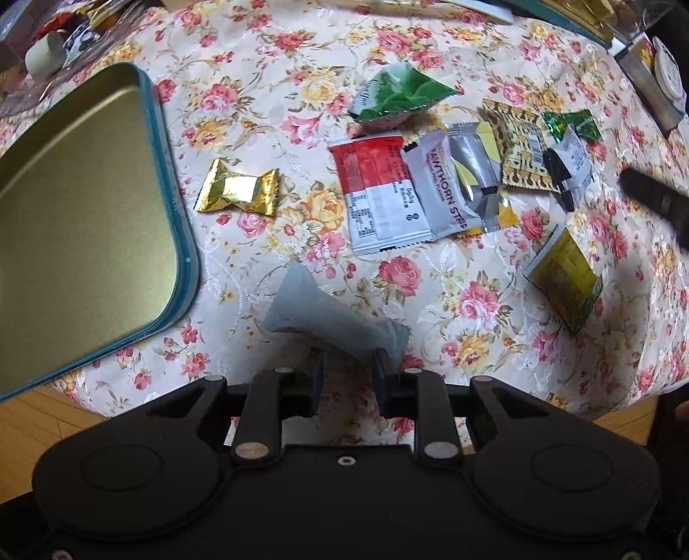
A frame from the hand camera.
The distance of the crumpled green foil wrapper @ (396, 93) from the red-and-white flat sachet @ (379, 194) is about 66 millimeters.
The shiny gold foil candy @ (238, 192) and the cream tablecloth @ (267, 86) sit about 91 millimeters from each other.
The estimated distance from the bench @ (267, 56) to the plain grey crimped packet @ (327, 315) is 197 millimeters.
